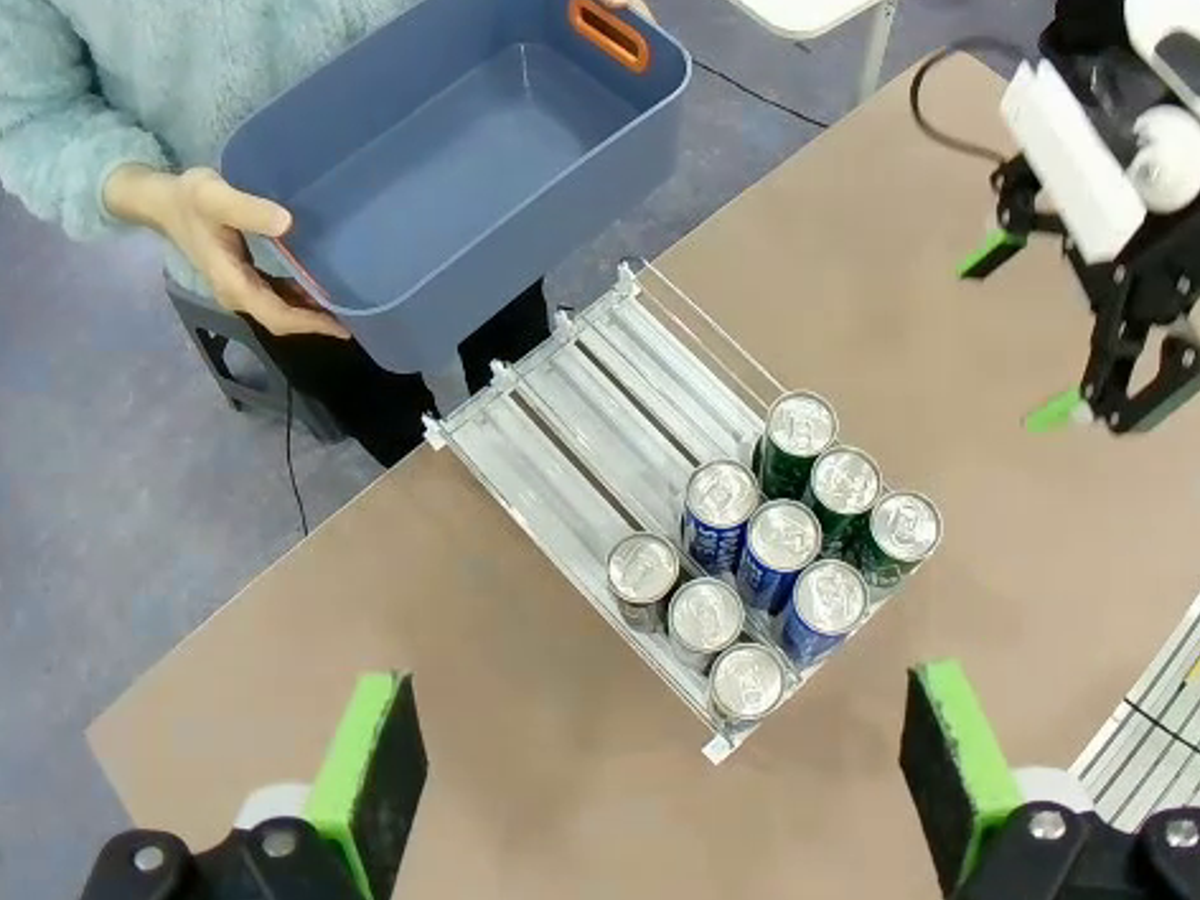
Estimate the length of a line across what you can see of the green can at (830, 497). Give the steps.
Physical size ≈ 4.7 cm
Opposite edges: (808, 485), (866, 517)
Size in the image = sqrt((866 - 808)^2 + (517 - 485)^2) = 66 px
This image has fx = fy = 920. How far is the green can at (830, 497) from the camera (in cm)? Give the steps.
Distance from the camera = focal length * physical size / size in the image = 920 * 4.7 / 66 = 65.5 cm
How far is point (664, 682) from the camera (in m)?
0.71
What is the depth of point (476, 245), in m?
0.52
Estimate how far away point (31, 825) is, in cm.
135.3
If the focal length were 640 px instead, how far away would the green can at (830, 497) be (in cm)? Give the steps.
Distance from the camera = focal length * physical size / size in the image = 640 * 4.7 / 66 = 45.6 cm
